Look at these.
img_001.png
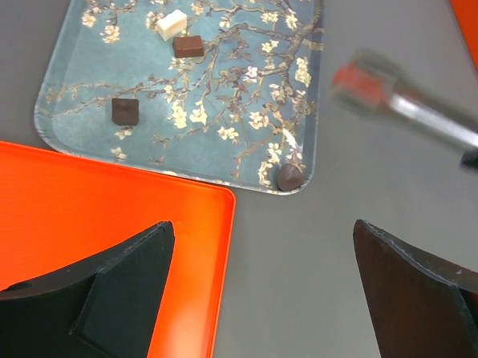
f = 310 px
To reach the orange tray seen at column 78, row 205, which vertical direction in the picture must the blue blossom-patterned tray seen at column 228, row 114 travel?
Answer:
down
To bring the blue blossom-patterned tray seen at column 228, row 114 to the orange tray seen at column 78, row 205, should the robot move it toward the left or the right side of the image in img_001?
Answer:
left
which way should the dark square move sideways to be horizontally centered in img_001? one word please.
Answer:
right
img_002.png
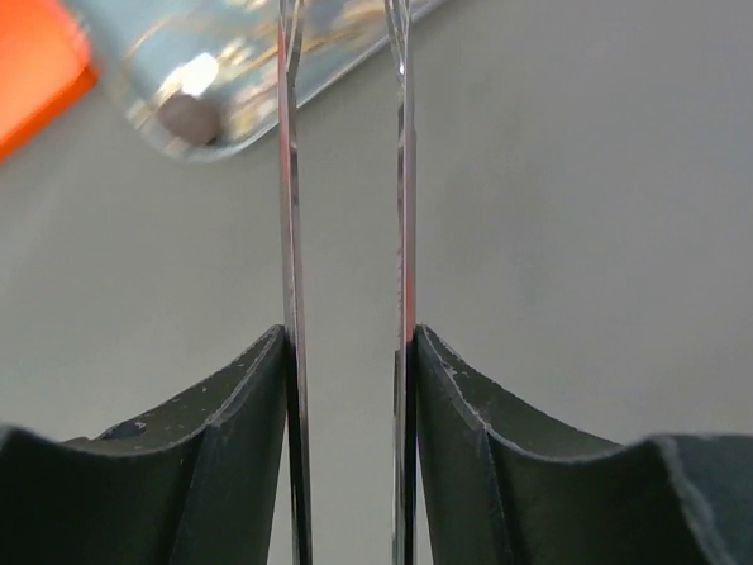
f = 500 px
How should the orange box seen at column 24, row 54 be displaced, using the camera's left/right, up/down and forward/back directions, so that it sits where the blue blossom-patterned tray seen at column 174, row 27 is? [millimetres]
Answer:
right 93 millimetres, up 11 millimetres, back 10 millimetres
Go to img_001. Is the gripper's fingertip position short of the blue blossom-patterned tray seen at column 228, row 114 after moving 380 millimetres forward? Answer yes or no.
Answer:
no
